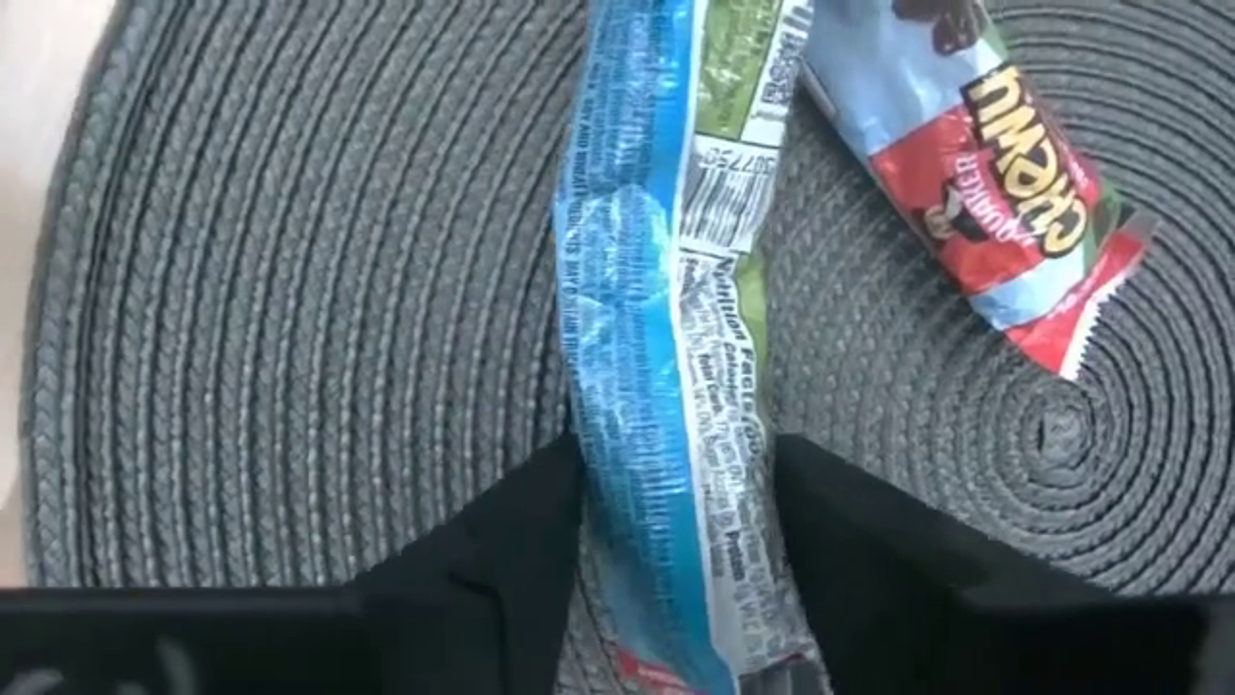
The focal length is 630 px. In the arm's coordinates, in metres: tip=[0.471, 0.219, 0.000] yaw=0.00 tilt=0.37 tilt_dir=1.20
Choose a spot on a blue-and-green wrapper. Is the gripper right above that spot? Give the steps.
Blue-and-green wrapper: pixel (668, 290)
Spot straight below the gripper: (680, 455)
Gap right in the image ≈ -0.007 m
Gap up in the image ≈ 0.027 m
Image right, in the arm's axes = (cos(yaw), sin(yaw)) = (cos(0.00), sin(0.00)) = (1.000, 0.000)
Image up, in the arm's axes = (-sin(yaw), cos(yaw)) = (0.000, 1.000)
Move = gap right × image right + gap up × image up = -0.007 × (1.000, 0.000) + 0.027 × (0.000, 1.000) = (-0.007, 0.027) m
Goal = tip + move = (0.471, 0.219) + (-0.007, 0.027) = (0.464, 0.246) m
Distance to move = √((-0.007)² + 0.027²) = 0.028 m
Lined up (within 0.02 m)? 0.028 ≥ 0.02, so no
